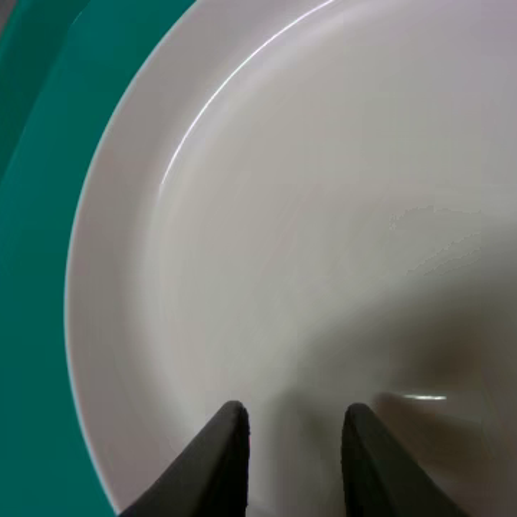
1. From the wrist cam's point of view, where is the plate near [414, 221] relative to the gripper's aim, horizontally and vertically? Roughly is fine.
Right: 0.03 m, up: 0.03 m
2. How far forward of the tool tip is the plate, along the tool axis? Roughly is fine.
0.04 m
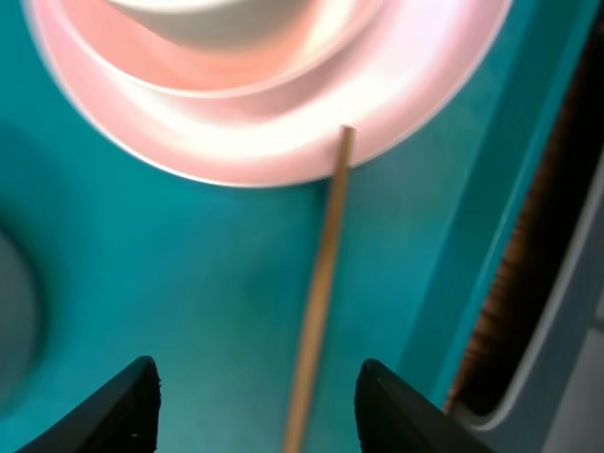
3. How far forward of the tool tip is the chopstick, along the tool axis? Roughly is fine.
0.07 m
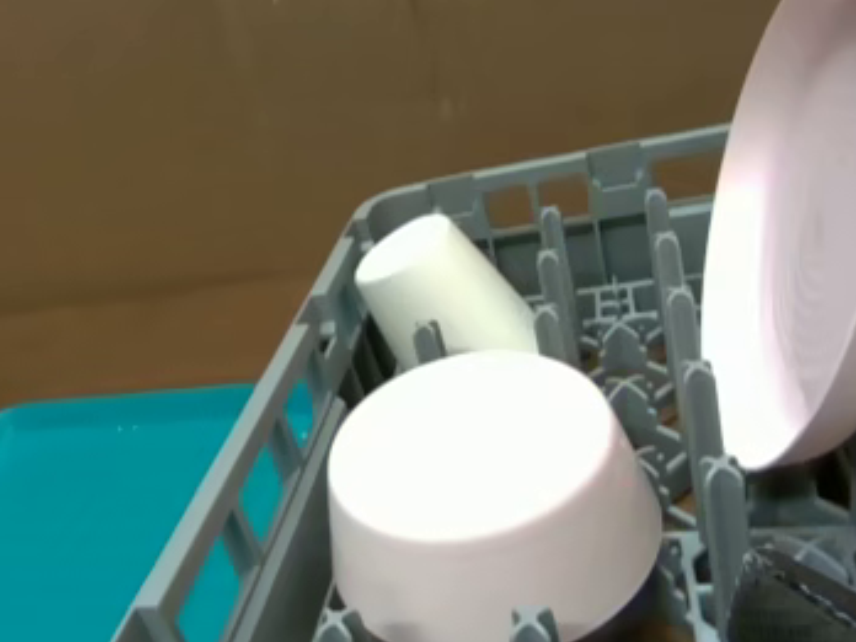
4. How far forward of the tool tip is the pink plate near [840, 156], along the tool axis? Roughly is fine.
0.22 m
